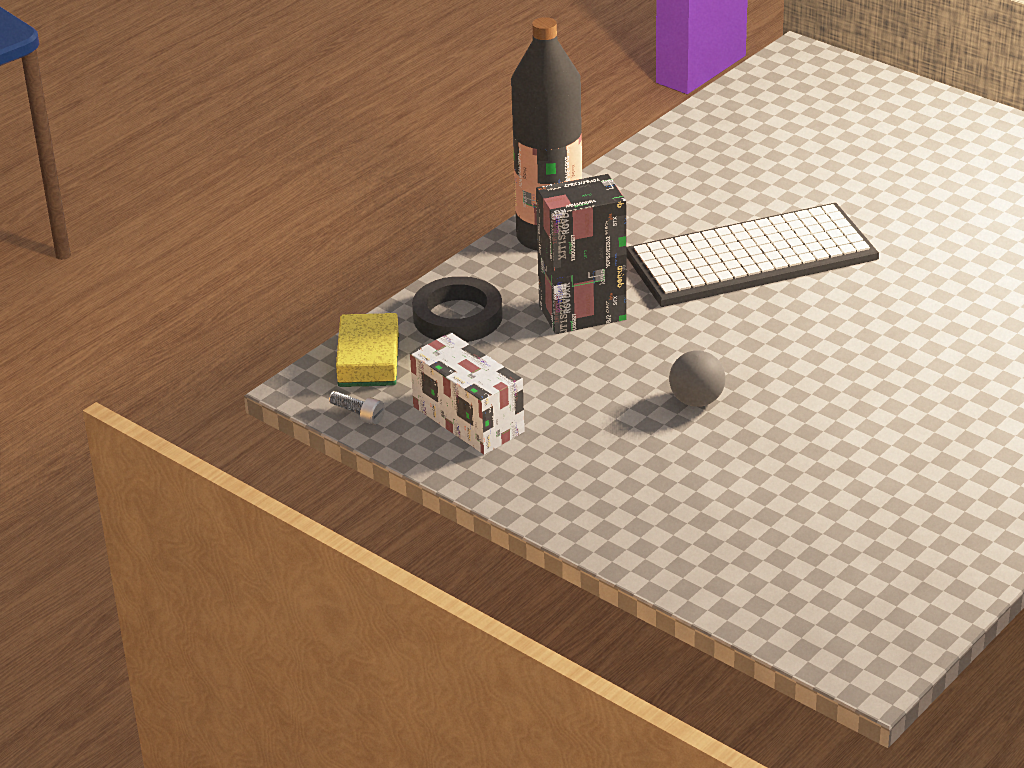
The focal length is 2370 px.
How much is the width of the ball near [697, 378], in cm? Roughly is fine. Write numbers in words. six centimetres
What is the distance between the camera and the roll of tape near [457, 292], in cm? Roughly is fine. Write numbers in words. three hundred one centimetres
